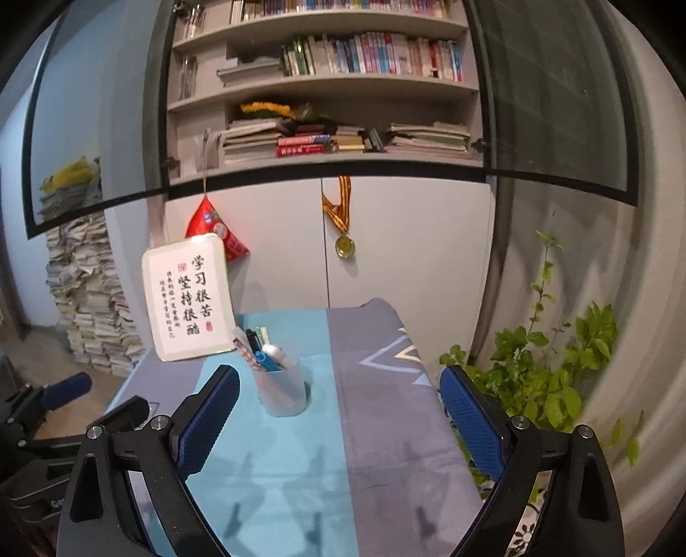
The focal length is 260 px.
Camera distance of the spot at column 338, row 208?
703 millimetres
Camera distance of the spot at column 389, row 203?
705 millimetres
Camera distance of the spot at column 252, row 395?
390 millimetres
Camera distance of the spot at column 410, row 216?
720 millimetres
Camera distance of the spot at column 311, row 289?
812 millimetres
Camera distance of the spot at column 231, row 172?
673 millimetres
